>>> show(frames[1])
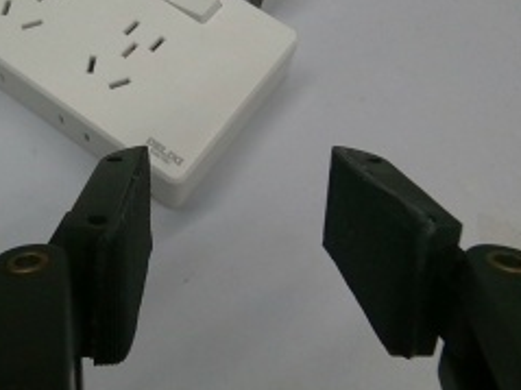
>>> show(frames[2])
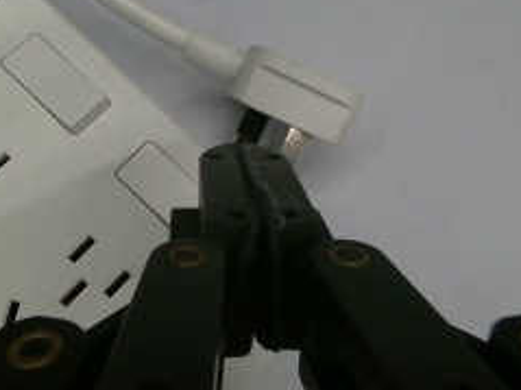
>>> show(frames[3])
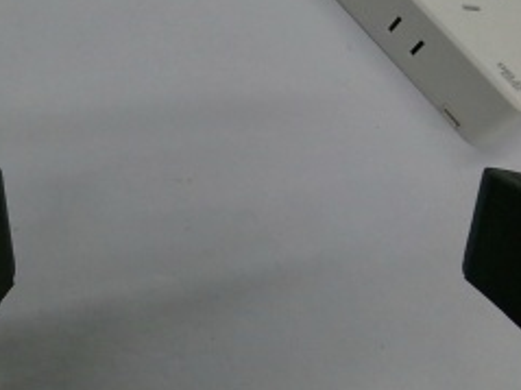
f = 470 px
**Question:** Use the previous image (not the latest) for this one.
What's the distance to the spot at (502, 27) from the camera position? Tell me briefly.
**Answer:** 7.6 inches from the camera.

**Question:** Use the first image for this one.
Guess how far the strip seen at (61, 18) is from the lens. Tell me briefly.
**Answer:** About 6.9 inches from the camera.

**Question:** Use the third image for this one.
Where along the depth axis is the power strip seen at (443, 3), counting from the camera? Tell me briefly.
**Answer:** It's 7.2 inches away.

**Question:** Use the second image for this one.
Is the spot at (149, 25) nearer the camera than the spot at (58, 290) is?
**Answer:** No.

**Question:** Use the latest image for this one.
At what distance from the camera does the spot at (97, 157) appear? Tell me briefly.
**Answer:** 5.4 inches, roughly.

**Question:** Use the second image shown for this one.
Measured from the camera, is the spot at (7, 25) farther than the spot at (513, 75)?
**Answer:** No.

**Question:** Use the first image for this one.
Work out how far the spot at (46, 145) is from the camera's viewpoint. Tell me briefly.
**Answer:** Somewhere near 7.1 inches.

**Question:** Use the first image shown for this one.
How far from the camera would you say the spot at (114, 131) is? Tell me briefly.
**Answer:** 6.4 inches from the camera.

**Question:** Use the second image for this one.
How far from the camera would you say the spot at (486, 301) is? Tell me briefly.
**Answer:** Roughly 6.7 inches from the viewpoint.

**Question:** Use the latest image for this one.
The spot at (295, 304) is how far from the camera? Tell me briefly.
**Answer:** Estimated at 5.6 inches.

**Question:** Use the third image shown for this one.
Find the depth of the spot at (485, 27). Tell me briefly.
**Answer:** Maybe 7.2 inches.

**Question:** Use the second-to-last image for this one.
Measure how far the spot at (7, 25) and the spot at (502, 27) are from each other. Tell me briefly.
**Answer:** My estimate is 7.1 inches.

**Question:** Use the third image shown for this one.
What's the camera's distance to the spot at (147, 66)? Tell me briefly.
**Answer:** Around 6.1 inches.

